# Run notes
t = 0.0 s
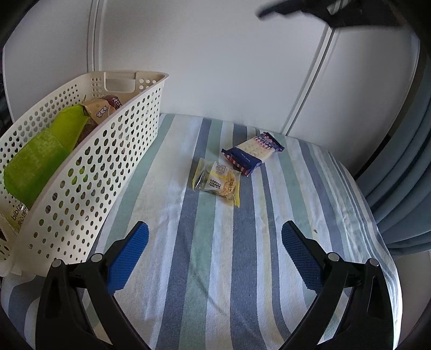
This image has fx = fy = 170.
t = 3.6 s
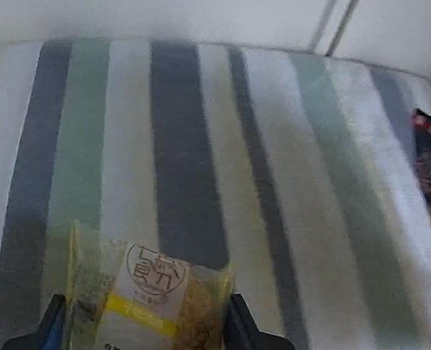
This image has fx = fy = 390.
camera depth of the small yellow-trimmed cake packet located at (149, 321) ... 10.3 cm
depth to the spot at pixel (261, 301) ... 14.8 cm
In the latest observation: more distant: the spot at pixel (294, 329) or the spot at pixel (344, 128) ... The spot at pixel (344, 128)
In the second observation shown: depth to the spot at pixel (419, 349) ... 15.5 cm
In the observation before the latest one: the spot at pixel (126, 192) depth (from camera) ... 18.2 cm
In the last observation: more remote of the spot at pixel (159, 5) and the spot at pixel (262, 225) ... The spot at pixel (159, 5)
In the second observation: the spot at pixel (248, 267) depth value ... 15.6 cm
